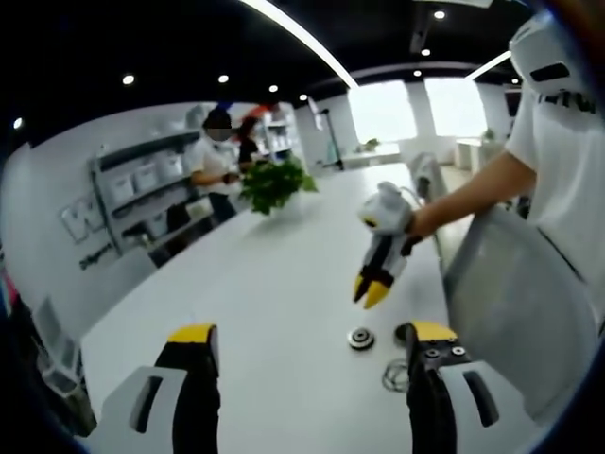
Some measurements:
Find the depth of point column 451, row 121. Give it in centimetres. Return JSON.
=> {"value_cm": 350.7}
Find the depth of point column 142, row 305. Give it in centimetres. Return JSON.
=> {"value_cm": 54.3}
Find the depth of point column 322, row 393. Give it in centimetres. Return JSON.
=> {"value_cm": 22.3}
Find the depth of point column 363, row 151. Give it in centimetres. Return JSON.
=> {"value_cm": 385.1}
Find the depth of point column 395, row 181. Give it in centimetres. Return JSON.
=> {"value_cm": 117.2}
